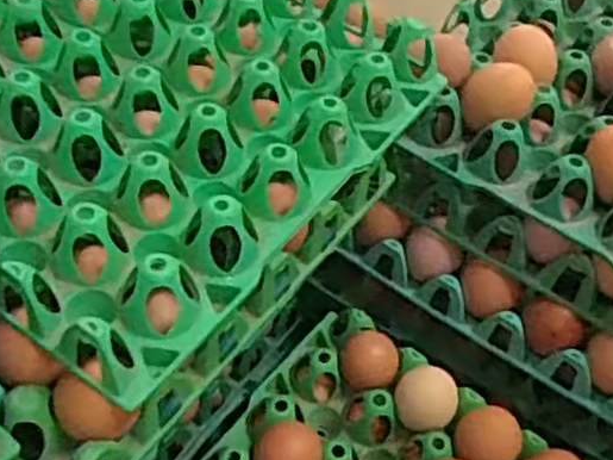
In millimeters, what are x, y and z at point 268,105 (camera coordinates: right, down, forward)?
(-22, -71, 489)

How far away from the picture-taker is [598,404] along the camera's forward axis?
0.544 meters

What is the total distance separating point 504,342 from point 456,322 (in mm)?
33

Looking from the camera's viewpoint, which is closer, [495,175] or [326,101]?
[326,101]

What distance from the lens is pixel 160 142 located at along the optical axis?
474mm

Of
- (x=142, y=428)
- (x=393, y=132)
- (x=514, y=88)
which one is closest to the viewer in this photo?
(x=142, y=428)

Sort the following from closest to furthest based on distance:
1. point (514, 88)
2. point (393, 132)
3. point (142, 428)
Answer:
point (142, 428) < point (393, 132) < point (514, 88)

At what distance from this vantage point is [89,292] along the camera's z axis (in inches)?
15.93

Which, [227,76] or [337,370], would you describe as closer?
[227,76]

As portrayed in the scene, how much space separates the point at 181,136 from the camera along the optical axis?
1.569 ft

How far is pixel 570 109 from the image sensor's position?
1.884ft

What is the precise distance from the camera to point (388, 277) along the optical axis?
609 mm

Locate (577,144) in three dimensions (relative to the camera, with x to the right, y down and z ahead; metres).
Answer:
(0.171, -0.054, 0.544)

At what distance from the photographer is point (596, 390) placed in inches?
21.38

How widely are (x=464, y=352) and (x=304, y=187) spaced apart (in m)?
0.244

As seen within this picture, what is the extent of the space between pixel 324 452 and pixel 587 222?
0.692ft

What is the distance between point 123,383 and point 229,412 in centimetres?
31.4

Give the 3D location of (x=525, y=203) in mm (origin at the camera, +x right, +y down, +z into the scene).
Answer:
(131, -16, 518)

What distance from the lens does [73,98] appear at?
48.2 centimetres

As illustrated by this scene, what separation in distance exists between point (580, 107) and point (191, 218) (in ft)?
0.939

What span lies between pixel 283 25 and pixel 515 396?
0.300 metres

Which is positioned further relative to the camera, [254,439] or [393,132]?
[254,439]

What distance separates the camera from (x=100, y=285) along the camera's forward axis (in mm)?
410
